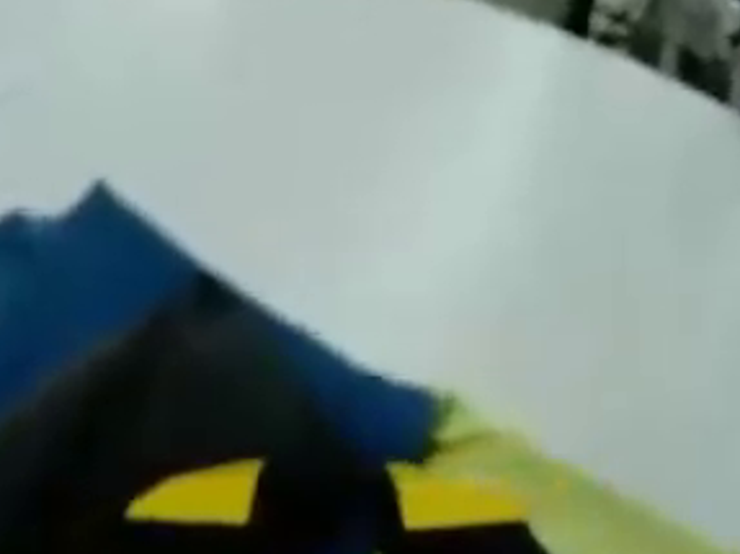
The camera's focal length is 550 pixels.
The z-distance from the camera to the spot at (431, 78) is three hundred forty-seven millimetres.
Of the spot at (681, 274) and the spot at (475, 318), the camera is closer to the spot at (475, 318).
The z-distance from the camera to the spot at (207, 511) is ninety millimetres.
